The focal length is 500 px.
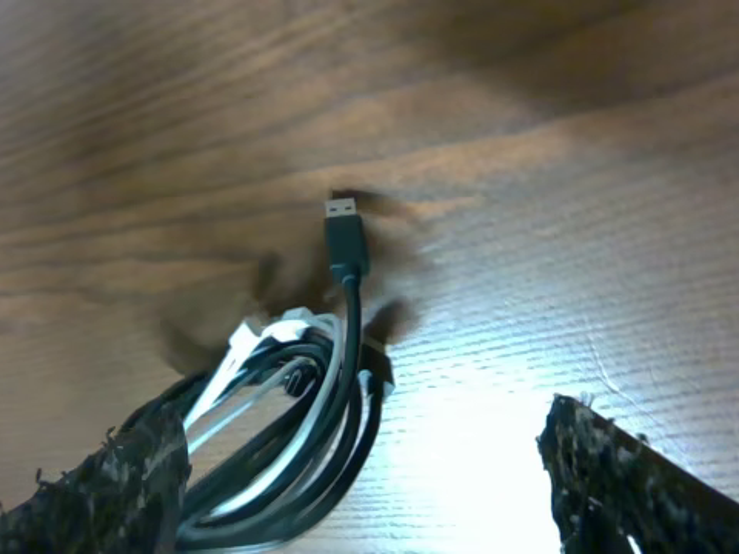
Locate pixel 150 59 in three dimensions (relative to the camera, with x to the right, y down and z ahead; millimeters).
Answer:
(-98, -98, 219)

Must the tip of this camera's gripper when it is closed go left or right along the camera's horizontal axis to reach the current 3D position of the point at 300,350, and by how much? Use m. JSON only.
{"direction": "left", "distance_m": 0.025}

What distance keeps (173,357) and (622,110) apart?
8.75 inches

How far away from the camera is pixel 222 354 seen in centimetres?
23.8

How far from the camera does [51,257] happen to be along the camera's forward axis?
259 millimetres

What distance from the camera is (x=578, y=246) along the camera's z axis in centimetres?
18.3

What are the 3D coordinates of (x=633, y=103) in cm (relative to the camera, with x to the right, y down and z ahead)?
(8.8, -5.8, 16.9)

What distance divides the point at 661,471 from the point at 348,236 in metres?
0.14

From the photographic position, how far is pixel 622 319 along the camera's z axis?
18.4 cm

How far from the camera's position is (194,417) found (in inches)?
8.85

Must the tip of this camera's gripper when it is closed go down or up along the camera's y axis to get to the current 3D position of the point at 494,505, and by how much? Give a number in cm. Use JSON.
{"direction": "down", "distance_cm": 6.2}

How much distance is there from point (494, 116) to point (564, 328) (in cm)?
8.3

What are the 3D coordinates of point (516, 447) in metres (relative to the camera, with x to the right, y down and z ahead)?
(0.059, 0.069, 0.205)

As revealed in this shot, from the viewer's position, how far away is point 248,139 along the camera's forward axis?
0.21 meters

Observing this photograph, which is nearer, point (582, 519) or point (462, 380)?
point (582, 519)

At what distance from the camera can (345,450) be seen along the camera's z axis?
19.0 cm

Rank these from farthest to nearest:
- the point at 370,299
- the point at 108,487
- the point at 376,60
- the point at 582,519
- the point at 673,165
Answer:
the point at 370,299
the point at 376,60
the point at 673,165
the point at 582,519
the point at 108,487

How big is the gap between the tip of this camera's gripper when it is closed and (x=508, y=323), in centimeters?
11.7

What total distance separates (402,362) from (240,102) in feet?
0.43

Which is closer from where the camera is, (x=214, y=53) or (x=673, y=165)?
(x=673, y=165)

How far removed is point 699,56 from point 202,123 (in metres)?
0.19

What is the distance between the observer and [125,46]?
0.22 m

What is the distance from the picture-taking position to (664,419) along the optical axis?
0.611 feet

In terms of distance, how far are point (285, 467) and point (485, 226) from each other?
0.12 metres

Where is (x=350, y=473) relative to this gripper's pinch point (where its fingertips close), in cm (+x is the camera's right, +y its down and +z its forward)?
(-0.4, 4.2, 9.9)

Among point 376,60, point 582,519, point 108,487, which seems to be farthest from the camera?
point 376,60

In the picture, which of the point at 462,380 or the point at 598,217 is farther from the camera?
the point at 462,380
